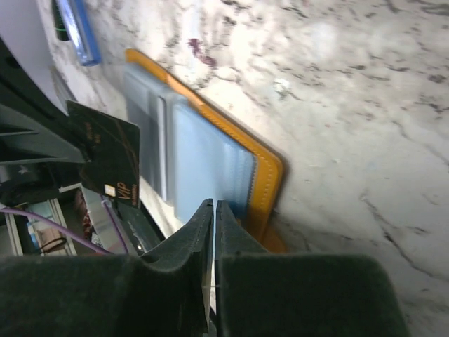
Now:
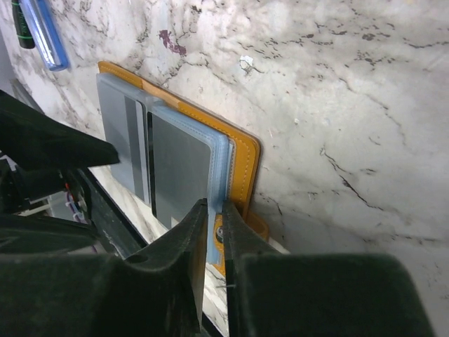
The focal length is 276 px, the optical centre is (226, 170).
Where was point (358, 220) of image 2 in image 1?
[398, 279]
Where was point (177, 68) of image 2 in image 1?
[206, 80]
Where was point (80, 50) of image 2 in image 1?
[111, 48]
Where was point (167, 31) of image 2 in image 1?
[197, 40]
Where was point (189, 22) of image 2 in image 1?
[221, 33]
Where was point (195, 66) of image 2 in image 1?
[225, 81]
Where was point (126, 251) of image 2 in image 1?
[149, 245]
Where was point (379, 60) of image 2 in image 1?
[448, 108]
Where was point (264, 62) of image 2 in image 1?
[303, 89]
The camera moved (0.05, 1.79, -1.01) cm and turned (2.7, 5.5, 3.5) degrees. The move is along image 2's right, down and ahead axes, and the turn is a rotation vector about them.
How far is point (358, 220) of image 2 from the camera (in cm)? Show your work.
Same point in image 1: (398, 279)
Lens distortion: small
Corrected for the turn = (398, 279) rotated by (-2.7, -5.5, -3.5) degrees = (372, 278)
Disparity in y = 278 - 220 = 58 px
Pixels from centre = 278 - 170 = 108 px
Depth = (focal length * move down - pixels from centre * move ahead) / disparity = (276 * 1.79 - 108 * (-1.01)) / 58 = (494.04 - (-109.08)) / 58 = 603.12 / 58 = 10.4 cm
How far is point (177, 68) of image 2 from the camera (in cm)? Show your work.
Same point in image 1: (206, 80)
Lens distortion: small
Corrected for the turn = (206, 80) rotated by (-2.7, -5.5, -3.5) degrees = (174, 95)
Disparity in y = 95 - 68 = 27 px
Pixels from centre = 95 - 170 = -75 px
Depth = (focal length * move down - pixels from centre * move ahead) / disparity = (276 * 1.79 - (-75) * (-1.01)) / 27 = (494.04 - 75.75) / 27 = 418.29 / 27 = 15.5 cm
